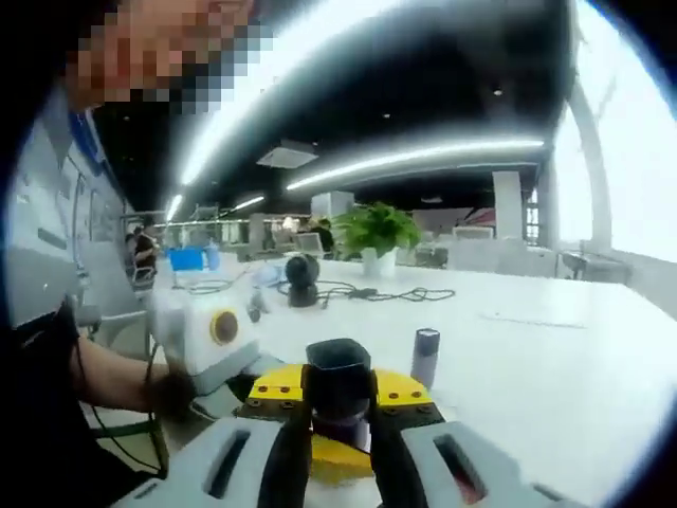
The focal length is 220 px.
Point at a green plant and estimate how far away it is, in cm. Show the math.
Location: (379, 227)
Endpoints: (370, 205), (384, 253)
Span in the image = √((384 − 370)² + (253 − 205)²) = 50 px
Physical span ≈ 20.0 cm
Depth = focal length × physical span / span in the image = 220 × 20.0 / 50 = 88.0 cm
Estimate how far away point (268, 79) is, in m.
1.66
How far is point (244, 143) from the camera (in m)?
3.08
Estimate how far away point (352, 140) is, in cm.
337.7
